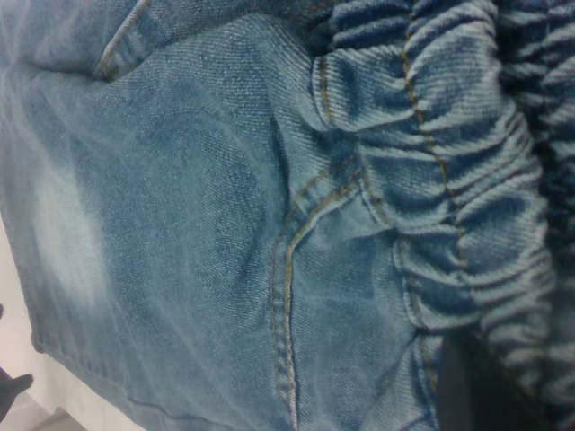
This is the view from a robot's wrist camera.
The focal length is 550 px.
Prompt: Guess how far point (391, 213) is from the lens.
Response: 13.2 cm

Prompt: From this vantage point, how far off is point (379, 162)?
Response: 13.2 cm

Prompt: How far does the camera sit from point (405, 57)?
Response: 11.7 cm

Prompt: If I'm looking through this camera, how far away is point (490, 132)?
Response: 11.0 cm

Prompt: distance from point (405, 57) to point (421, 48)?
Response: 0.4 cm

Prompt: I'd like the distance from the camera to point (421, 48).
Response: 11.4 cm

Prompt: How far is point (398, 92) from where the picture was taken?
Response: 11.9 cm

